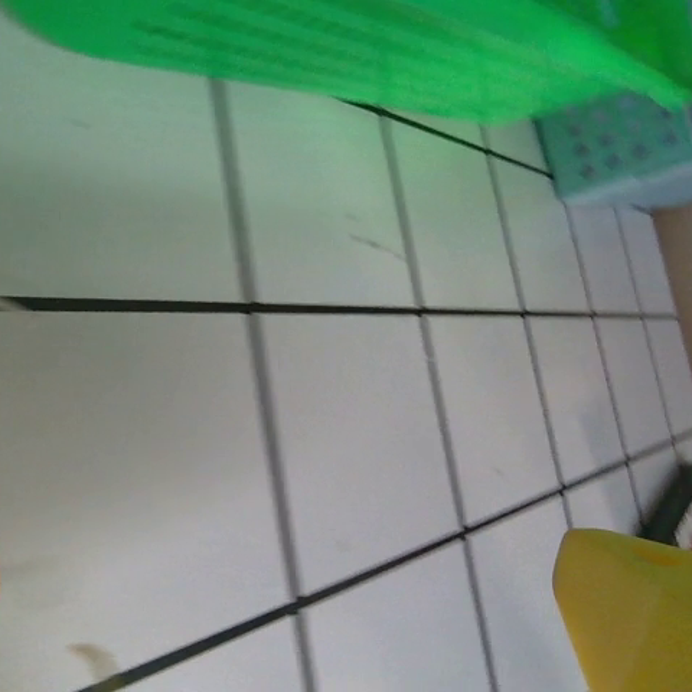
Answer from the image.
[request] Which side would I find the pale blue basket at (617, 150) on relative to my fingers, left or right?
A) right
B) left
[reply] A
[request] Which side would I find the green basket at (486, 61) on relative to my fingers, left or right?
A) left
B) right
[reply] B
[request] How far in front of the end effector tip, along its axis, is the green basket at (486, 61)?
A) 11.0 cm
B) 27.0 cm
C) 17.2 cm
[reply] C
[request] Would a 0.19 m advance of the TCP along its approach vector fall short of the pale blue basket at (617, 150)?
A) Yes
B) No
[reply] A
